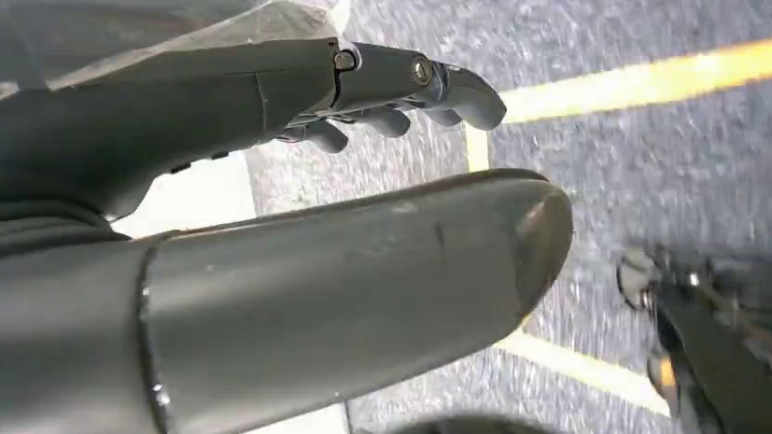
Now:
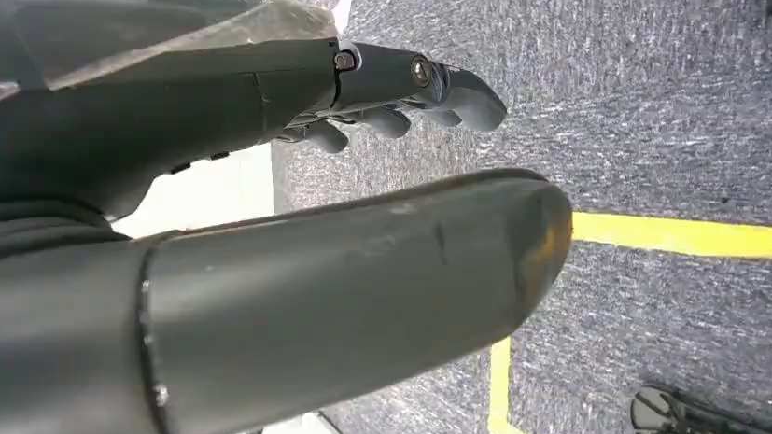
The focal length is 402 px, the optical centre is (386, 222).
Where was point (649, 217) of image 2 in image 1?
[619, 71]
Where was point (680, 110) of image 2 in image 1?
out of view
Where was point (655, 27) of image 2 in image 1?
out of view
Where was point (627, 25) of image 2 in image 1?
out of view
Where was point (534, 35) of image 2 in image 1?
out of view
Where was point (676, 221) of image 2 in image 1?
[648, 69]
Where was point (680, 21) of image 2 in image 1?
out of view
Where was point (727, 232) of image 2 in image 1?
[701, 67]
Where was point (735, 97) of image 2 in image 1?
out of view
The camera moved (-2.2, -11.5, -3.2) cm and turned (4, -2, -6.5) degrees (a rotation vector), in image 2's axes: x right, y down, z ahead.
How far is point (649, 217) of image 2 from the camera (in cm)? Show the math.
Match in image 1: (619, 71)
Lens distortion: small
With the camera's turn undone = (619, 71) rotated by (-4, 2, 6.5) degrees = (647, 127)
Parallax in y = 127 - 217 = -90 px
Pixels from centre = 127 - 222 = -95 px
Depth = (focal length * move down - pixels from centre * move ahead) / parallax = (402 * (-11.5) - (-95) * (-3.2)) / (-90) = (-4623 - 304) / (-90) = -4927 / (-90) = 54.7 cm
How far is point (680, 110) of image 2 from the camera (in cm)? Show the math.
Match in image 1: out of view, so can't triangulate
Depth ~ 50.5 cm
